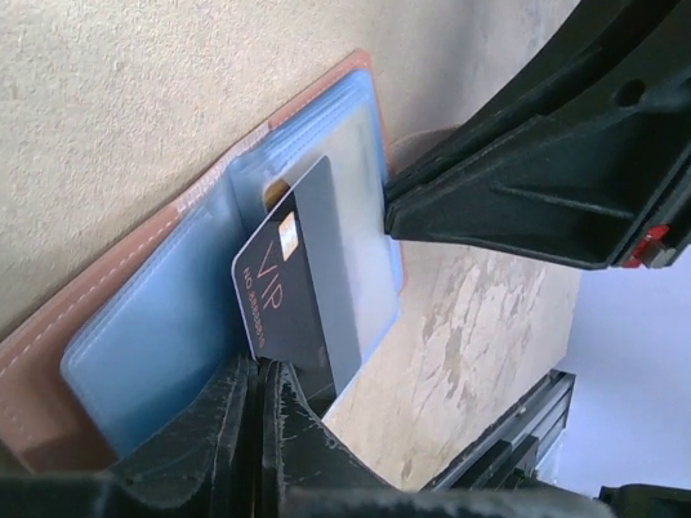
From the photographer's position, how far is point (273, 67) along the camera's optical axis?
0.515 ft

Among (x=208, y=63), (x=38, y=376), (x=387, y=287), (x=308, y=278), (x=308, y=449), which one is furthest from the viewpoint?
(x=387, y=287)

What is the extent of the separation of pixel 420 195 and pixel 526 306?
1.031 ft

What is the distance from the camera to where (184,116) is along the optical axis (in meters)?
0.132

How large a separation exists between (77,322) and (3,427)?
0.95 inches

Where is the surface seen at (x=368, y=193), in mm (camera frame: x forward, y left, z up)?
(191, -7, 22)

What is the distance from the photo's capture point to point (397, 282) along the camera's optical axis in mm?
230

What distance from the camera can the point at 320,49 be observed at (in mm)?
175

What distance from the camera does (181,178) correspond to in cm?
13.4

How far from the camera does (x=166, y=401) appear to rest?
12.1 centimetres

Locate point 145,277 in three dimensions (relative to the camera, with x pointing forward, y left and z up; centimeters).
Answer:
(11.6, 4.3, -0.4)

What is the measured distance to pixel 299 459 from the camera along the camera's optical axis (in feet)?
0.258

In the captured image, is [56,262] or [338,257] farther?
[338,257]

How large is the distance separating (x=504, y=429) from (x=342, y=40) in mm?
397

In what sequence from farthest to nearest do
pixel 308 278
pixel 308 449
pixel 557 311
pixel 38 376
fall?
pixel 557 311 → pixel 308 278 → pixel 38 376 → pixel 308 449

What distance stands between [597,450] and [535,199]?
64.7 cm

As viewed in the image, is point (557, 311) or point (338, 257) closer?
point (338, 257)

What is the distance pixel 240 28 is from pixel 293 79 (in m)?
0.026

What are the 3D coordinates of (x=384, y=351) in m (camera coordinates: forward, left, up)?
(0.254, -0.017, -0.042)

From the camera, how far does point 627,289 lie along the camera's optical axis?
0.694 metres

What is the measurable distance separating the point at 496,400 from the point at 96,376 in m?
0.394

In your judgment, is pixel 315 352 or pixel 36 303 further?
pixel 315 352

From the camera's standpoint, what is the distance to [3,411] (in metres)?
0.098
